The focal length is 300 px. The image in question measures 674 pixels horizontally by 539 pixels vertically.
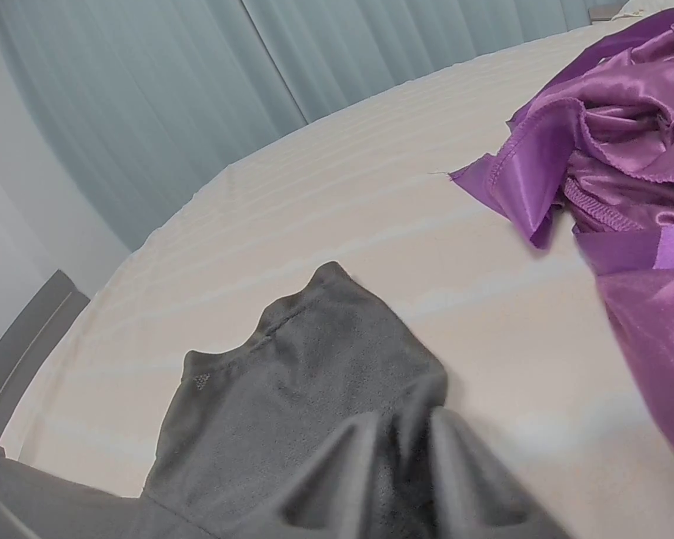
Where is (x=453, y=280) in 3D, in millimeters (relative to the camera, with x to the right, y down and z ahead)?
(63, 6, 156)

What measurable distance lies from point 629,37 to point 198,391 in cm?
34.2

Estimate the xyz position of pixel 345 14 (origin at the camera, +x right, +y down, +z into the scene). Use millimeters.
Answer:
(-8, -997, 980)

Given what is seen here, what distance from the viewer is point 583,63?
139 millimetres

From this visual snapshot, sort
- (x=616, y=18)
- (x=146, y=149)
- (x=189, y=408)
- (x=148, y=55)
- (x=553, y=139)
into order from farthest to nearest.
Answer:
(x=146, y=149)
(x=148, y=55)
(x=616, y=18)
(x=189, y=408)
(x=553, y=139)

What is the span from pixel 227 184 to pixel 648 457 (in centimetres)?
93.1

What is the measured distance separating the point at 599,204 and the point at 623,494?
11.6 centimetres

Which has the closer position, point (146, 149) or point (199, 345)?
point (199, 345)

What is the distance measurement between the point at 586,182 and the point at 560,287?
0.169ft

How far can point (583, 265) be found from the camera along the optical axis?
115 mm

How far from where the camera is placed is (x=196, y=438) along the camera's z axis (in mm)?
150

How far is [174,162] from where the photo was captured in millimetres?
1592

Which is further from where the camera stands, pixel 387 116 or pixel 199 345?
pixel 387 116

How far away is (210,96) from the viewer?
4.300 ft

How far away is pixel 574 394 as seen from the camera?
0.274 feet

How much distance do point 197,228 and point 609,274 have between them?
2.037 feet

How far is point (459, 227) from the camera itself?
0.186 m

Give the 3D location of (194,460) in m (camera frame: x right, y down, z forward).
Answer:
(-0.075, 0.095, 0.137)

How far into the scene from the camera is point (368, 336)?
14.2 centimetres

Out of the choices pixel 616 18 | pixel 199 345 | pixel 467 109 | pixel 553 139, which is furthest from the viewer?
pixel 616 18

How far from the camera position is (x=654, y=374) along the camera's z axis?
0.060 meters

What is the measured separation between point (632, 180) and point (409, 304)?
0.399ft

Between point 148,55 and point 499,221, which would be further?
point 148,55
